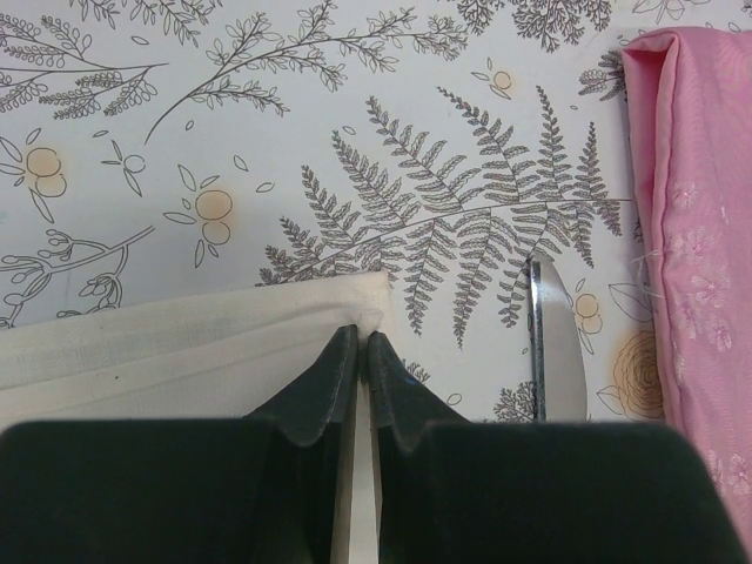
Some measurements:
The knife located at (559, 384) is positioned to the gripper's right.
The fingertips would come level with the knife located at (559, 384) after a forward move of 9 mm.
